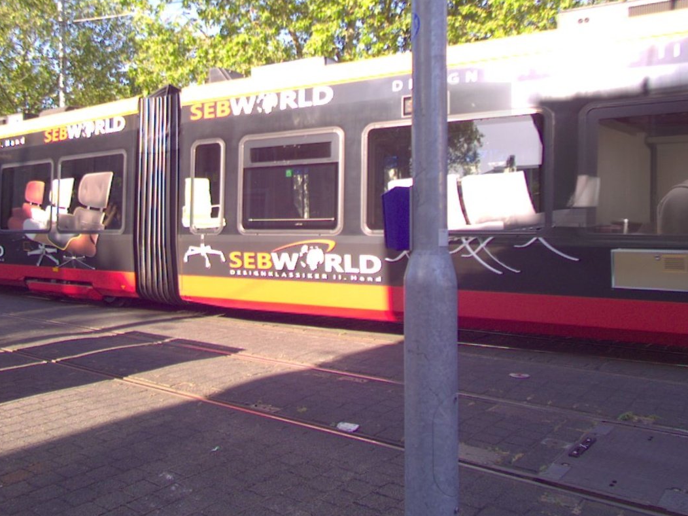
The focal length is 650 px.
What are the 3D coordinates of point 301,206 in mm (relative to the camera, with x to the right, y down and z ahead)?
(-716, -826, 10743)

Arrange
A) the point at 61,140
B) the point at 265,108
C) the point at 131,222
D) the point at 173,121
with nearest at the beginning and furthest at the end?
the point at 265,108
the point at 173,121
the point at 131,222
the point at 61,140

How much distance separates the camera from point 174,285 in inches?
363

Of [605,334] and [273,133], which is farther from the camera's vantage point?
[273,133]

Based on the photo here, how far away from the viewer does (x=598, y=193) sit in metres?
6.55

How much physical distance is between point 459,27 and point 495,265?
528 cm

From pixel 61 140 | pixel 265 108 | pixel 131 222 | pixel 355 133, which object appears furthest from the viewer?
pixel 61 140

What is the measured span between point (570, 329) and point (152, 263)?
5.58m

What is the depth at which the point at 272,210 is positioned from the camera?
8.22 m

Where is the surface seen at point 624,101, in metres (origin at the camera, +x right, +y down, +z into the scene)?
(2.60, -1.44, 6.47)

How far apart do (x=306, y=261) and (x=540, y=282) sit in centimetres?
268

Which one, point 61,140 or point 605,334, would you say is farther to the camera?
point 61,140

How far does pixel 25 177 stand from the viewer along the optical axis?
40.3ft

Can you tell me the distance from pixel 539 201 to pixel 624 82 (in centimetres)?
132

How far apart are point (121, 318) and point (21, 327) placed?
1.41 metres

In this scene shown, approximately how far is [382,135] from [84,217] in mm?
5400

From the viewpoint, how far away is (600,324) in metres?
6.67

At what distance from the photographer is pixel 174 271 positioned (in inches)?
362

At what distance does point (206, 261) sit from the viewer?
28.7 feet

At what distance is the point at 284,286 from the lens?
8195mm

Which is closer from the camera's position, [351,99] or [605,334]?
[605,334]

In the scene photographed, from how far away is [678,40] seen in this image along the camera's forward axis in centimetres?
612

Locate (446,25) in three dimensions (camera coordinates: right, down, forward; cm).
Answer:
(30, -66, 193)
